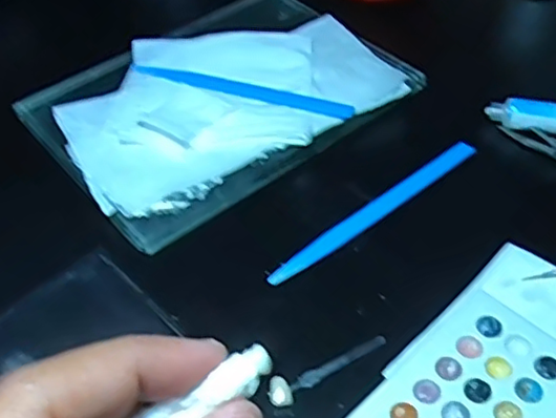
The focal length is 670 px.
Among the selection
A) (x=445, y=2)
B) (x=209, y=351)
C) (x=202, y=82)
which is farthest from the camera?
(x=445, y=2)

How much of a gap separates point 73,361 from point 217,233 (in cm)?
20.3

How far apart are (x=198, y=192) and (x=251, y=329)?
0.086m

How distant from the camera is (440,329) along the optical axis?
28.3cm

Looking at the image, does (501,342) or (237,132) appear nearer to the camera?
(501,342)

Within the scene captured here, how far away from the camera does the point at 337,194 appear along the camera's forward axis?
1.159ft

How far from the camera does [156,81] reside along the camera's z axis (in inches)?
15.62

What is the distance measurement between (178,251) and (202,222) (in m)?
0.021

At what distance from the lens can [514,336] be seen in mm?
271

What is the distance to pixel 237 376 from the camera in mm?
158

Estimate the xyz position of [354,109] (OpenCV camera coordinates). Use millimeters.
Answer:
(43, -55, 373)

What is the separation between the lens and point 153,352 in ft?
0.483

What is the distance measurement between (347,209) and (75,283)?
0.138m

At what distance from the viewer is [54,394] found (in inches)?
5.10

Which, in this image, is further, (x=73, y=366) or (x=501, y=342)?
(x=501, y=342)

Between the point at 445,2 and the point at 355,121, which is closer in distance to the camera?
the point at 355,121

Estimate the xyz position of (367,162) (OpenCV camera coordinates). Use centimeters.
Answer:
(5.0, -2.6, 36.9)

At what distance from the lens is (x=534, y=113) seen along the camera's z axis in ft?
1.190

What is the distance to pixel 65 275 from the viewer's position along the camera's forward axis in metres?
0.305

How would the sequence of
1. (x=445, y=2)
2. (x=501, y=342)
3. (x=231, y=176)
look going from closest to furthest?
(x=501, y=342) → (x=231, y=176) → (x=445, y=2)

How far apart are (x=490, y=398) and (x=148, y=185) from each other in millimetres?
193

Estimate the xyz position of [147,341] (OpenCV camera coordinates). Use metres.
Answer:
(-0.029, 0.030, 0.149)
